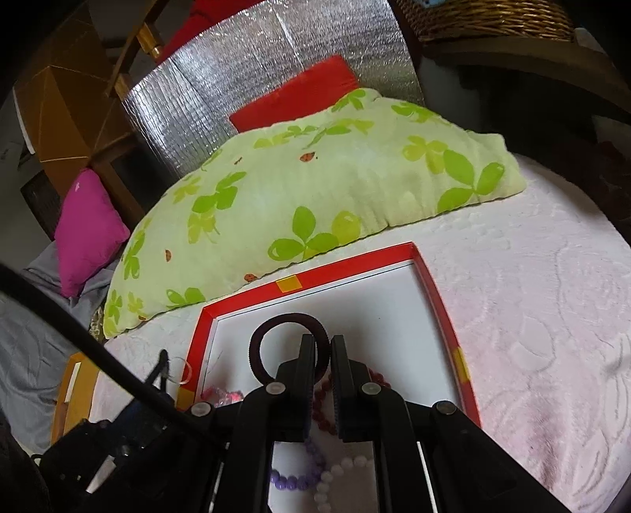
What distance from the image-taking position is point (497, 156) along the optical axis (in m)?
0.218

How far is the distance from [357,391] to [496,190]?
30.5 cm

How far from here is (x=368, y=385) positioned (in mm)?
80

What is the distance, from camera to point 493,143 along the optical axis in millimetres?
223

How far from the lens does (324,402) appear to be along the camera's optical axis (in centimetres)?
17.7

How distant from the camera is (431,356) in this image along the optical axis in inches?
6.75

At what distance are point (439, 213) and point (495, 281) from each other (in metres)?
0.126

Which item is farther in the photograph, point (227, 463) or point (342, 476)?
point (342, 476)

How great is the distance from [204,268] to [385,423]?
0.317 metres

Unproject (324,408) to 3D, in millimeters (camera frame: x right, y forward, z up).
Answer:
(4, 174, -104)

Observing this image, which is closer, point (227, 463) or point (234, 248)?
point (227, 463)

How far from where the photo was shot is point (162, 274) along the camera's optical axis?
0.332 metres

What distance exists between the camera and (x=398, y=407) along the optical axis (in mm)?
67

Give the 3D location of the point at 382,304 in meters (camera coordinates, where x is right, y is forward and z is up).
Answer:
(0.059, 0.220, -0.025)

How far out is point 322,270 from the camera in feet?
0.819

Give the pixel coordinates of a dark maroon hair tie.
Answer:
(290, 347)

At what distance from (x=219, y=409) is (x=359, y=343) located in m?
0.151

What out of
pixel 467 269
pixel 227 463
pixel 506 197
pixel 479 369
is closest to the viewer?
pixel 227 463
